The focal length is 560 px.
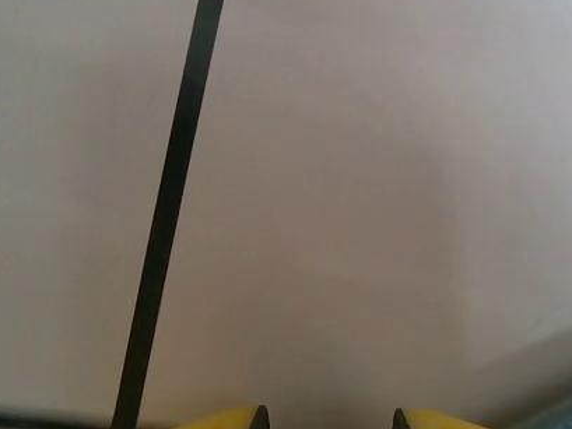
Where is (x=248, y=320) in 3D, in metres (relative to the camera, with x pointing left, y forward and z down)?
(0.006, 0.097, 0.019)

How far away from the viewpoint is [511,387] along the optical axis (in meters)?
0.106

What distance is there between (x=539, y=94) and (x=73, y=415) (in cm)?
10.1

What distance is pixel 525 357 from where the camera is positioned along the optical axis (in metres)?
0.106

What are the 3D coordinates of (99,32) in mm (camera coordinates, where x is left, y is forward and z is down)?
(29, 90, -29)

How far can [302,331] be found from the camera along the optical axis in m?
0.098

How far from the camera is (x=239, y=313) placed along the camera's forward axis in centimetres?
9.6

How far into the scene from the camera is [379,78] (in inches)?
3.84

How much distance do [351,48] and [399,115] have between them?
0.047ft

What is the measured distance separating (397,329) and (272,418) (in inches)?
1.10

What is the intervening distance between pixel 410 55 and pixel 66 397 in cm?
8.3

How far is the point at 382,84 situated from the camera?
9.8 centimetres

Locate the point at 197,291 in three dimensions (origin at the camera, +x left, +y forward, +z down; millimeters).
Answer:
(15, 95, 13)

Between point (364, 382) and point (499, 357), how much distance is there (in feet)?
0.091

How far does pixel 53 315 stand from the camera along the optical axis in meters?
0.092

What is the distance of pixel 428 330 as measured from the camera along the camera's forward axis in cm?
10.2

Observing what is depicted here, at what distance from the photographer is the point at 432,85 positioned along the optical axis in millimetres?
99

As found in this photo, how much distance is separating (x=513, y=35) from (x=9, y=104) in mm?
88
